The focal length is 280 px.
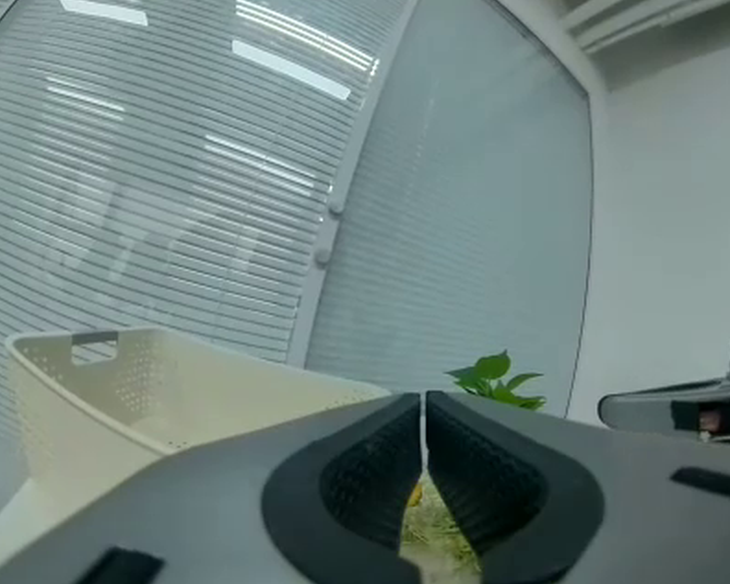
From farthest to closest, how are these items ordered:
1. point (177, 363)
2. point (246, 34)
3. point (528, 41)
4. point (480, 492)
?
point (528, 41) > point (246, 34) > point (177, 363) > point (480, 492)

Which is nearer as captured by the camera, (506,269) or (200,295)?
(200,295)

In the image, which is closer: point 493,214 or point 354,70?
point 354,70

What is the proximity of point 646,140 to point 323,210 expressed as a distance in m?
1.685

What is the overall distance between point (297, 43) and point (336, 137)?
270 mm

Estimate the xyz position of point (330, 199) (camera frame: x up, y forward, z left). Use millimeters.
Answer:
(192, 571, 75)

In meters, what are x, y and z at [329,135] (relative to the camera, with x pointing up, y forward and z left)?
(0.344, 0.571, 0.091)

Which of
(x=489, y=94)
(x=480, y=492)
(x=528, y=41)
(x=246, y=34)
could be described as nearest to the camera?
(x=480, y=492)

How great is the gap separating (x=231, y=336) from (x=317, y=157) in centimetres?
40.1

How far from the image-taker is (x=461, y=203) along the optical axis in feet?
2.304

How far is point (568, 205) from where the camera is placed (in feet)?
3.019

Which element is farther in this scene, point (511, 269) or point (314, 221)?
point (511, 269)

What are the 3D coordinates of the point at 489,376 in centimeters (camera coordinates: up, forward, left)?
(-12.8, 37.2, -17.7)

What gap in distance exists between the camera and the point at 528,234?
2.669ft

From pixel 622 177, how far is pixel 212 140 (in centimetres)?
168.2

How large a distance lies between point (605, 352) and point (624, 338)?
10.5 cm

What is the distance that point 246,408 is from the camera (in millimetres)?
375

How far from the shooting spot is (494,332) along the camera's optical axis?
2.503 ft

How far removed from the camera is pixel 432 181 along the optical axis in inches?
26.25

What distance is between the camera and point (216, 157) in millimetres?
496

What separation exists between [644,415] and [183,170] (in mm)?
712

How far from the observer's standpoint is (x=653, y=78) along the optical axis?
81.5cm

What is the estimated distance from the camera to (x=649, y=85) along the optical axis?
2.745ft
